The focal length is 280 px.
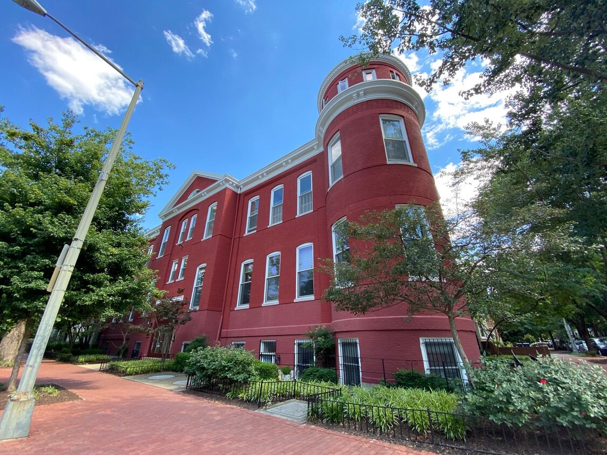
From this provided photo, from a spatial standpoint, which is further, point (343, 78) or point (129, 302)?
point (343, 78)

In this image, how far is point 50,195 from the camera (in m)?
8.22

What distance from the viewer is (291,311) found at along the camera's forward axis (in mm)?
12062

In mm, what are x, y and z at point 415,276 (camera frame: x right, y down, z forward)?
(2556, 1117, 6336)

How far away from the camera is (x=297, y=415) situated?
628cm

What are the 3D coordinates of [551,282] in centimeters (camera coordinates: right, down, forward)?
(661, 148, 739)

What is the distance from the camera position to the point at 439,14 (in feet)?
21.2

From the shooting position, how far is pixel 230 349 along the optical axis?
9.17 m

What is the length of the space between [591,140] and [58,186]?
1517cm

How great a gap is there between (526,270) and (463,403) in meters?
3.07

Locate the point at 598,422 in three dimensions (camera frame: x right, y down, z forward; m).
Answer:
(4.07, 2.70, 3.83)

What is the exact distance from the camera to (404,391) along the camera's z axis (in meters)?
5.94

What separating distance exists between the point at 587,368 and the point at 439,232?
333cm

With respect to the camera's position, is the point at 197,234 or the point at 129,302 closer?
the point at 129,302

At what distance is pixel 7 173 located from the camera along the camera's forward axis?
8.33 metres

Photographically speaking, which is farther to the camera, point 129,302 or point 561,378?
point 129,302

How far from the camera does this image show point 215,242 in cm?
1661

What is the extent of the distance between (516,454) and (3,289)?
39.1 ft

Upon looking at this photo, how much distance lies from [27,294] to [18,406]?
421 cm

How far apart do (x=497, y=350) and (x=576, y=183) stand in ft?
29.5

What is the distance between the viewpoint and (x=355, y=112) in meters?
12.3

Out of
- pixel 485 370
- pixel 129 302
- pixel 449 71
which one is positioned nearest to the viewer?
pixel 485 370

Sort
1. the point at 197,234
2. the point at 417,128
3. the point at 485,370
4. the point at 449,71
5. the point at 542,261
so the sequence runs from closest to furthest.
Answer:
the point at 485,370 → the point at 542,261 → the point at 449,71 → the point at 417,128 → the point at 197,234
